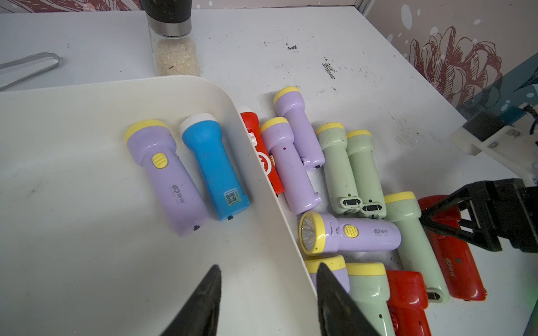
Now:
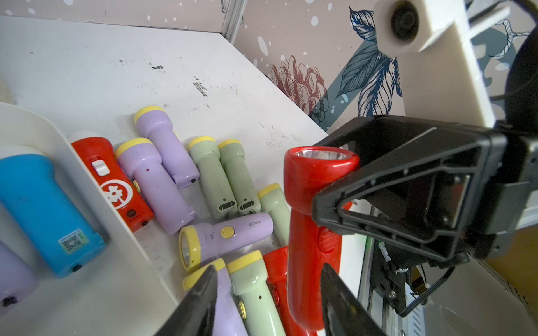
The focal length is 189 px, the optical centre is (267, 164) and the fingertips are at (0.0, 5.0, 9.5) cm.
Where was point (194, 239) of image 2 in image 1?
[321, 227]
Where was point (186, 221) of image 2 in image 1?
[311, 206]
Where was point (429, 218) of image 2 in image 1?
out of view
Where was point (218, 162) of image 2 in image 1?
[345, 152]
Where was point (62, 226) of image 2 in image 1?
[226, 183]
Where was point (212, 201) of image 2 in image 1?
[336, 192]
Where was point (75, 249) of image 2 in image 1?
[232, 203]
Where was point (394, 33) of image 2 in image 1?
out of view
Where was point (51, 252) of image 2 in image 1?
[219, 201]
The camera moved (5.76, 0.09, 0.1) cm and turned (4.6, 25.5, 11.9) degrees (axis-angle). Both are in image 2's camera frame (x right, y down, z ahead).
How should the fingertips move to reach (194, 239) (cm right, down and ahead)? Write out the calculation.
In image 1: (321, 227)
Lens distortion: small
Without the rotation = (321, 227) rotated by (-4.6, -25.5, -11.9) degrees = (249, 238)
Disparity in x = 249 - 194 = 55 px
Pixels from centre = 249 - 267 = -18 px
Depth = (focal length * move right - pixels from centre * move ahead) / disparity = (189 * 5.76 - (-18) * 0.1) / 55 = (1088.64 - (-1.8)) / 55 = 1090.44 / 55 = 19.8 cm
Right of the camera ~ -7.7 cm
Down from the camera ~ 7.4 cm
From the fingertips = (right, down, depth) - fingertips = (-7.7, 7.4, 19.8) - (0.0, 5.0, 9.5) = (-7.7, 2.4, 10.3) cm
Would the fingertips close on that exact spot? no
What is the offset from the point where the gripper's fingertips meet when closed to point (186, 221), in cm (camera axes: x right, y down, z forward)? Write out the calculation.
In image 1: (311, 206)
Lens distortion: small
Without the rotation = (311, 206) rotated by (-4.6, -25.5, -11.9) degrees = (236, 220)
Disparity in x = 236 - 186 = 50 px
Pixels from centre = 236 - 267 = -31 px
Depth = (focal length * move right - pixels from centre * move ahead) / disparity = (189 * 5.76 - (-31) * 0.1) / 50 = (1088.64 - (-3.1)) / 50 = 1091.74 / 50 = 21.8 cm
Right of the camera ~ -9.4 cm
Down from the camera ~ 6.2 cm
From the fingertips = (right, down, depth) - fingertips = (-9.4, 6.2, 21.8) - (0.0, 5.0, 9.5) = (-9.4, 1.2, 12.3) cm
Would the fingertips close on that exact spot? no
